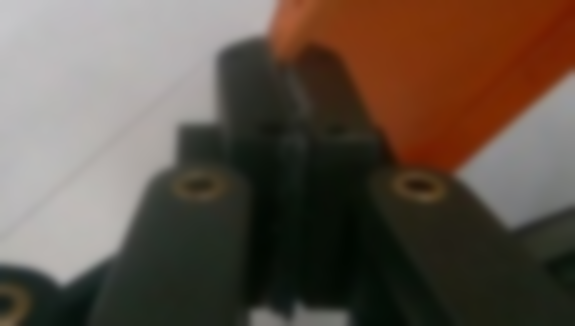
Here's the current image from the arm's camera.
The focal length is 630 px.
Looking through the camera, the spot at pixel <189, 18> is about 0.290 m away.
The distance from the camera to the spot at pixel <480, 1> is 0.140 m.
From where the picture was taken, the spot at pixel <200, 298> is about 0.063 m away.
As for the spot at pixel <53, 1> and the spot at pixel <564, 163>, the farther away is the spot at pixel <564, 163>.
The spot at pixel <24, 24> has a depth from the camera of 0.254 m.
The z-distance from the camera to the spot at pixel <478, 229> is 0.075 m.
